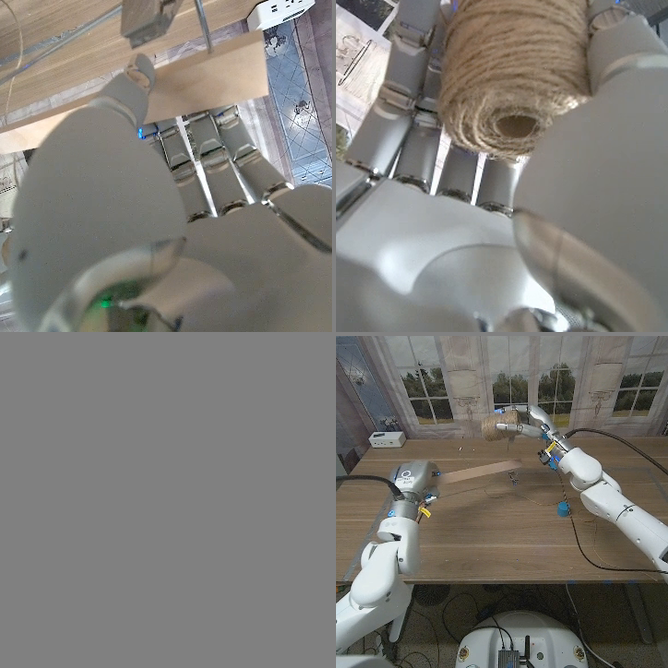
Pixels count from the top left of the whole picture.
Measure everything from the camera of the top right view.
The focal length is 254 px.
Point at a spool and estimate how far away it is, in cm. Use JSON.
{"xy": [519, 30], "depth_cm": 8.3}
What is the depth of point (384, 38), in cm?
51.6
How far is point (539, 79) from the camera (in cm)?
8.0
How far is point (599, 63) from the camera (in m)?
0.08
